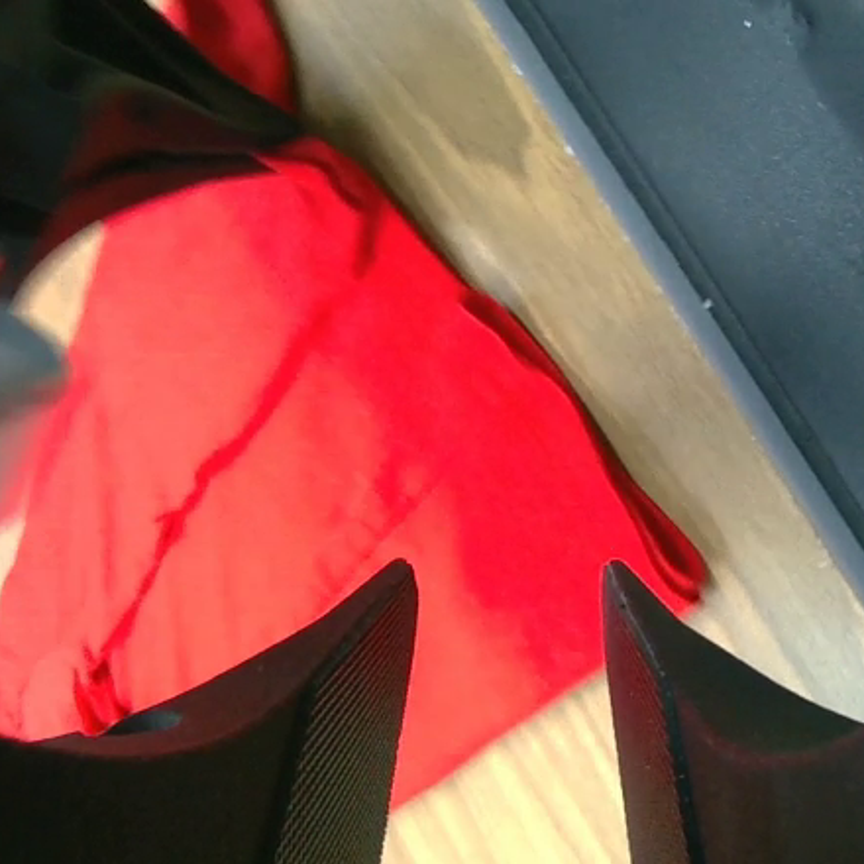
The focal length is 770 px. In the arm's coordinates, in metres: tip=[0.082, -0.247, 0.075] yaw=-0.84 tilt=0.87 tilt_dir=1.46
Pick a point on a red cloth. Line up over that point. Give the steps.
Red cloth: pixel (299, 411)
Spot straight below the gripper: (666, 502)
Offset right in the picture ≈ -0.148 m
Offset up in the picture ≈ 0.008 m
Picture right, in the arm's axes = (cos(yaw), sin(yaw)) = (cos(-0.84), sin(-0.84)) = (0.667, -0.745)
Picture up, in the arm's axes = (-sin(yaw), cos(yaw)) = (0.745, 0.667)
Move = offset right × picture right + offset up × picture up = -0.148 × (0.667, -0.745) + 0.008 × (0.745, 0.667) = (-0.093, 0.116) m
Target = tip + move = (0.082, -0.247) + (-0.093, 0.116) = (-0.011, -0.131) m
Length of the move = √((-0.093)² + 0.116²) = 0.149 m
Lined up already (within 0.02 m)? 0.149 ≥ 0.02, so no
